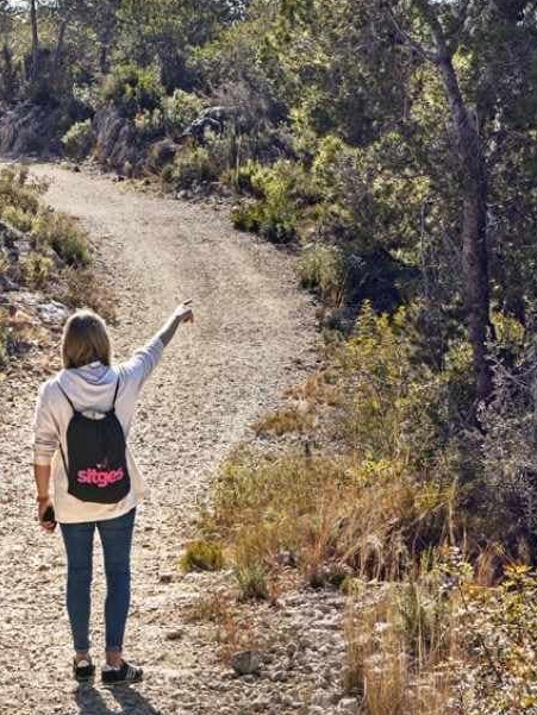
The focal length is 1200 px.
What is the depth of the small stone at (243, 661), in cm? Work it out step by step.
Edge pixels: (229, 663), (261, 663)
Physical size: about 17.2 cm
Size in pixels = 261 - 229 = 32 px
Depth = focal length * physical size / size in pixels = 1200 * 17.2 / 32 = 645.0 cm
